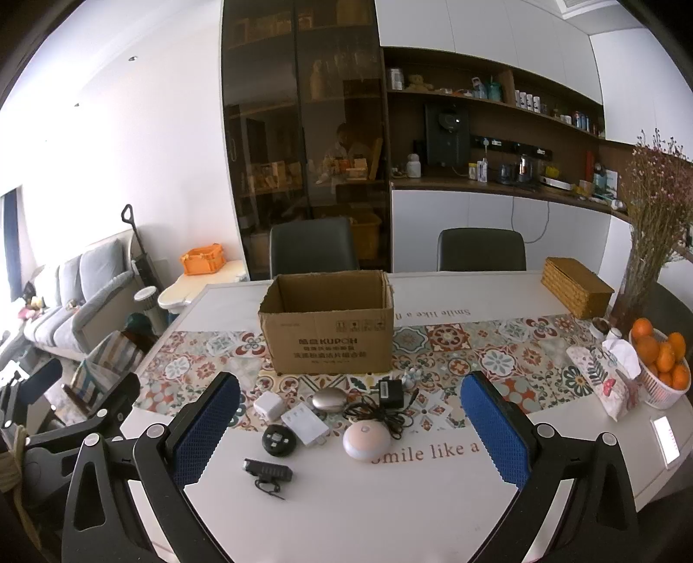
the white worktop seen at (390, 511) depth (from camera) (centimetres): 27.2
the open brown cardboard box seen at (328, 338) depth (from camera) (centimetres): 46.2
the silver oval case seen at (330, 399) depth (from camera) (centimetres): 42.9
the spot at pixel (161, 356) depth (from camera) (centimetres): 56.9
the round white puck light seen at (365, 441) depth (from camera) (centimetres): 34.7
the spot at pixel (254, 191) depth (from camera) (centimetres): 133.6
